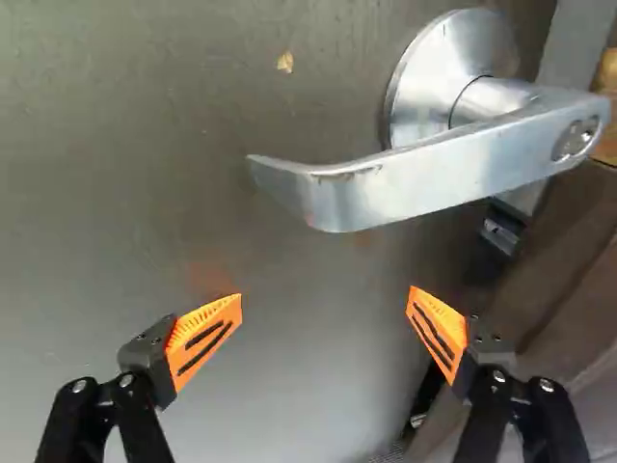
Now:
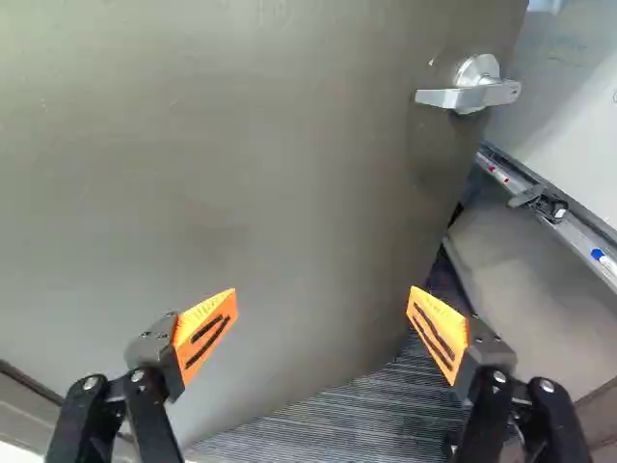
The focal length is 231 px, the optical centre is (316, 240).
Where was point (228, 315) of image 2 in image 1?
moved
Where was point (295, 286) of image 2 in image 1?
hidden
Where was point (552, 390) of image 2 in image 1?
on the gripper
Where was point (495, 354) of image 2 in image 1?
on the gripper
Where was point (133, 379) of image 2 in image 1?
on the gripper
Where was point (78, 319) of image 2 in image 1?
out of view
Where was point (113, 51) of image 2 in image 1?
out of view
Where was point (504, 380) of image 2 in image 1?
on the gripper
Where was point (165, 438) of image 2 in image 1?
on the gripper
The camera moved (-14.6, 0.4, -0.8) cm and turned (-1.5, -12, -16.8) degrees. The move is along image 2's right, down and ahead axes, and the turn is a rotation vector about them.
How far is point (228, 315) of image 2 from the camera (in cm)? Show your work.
Match in image 1: it moved, so can't triangulate
Estimated depth ≈ 17.7 cm
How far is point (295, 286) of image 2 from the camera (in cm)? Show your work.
Match in image 1: hidden, so can't triangulate
Estimated depth ≈ 49.2 cm
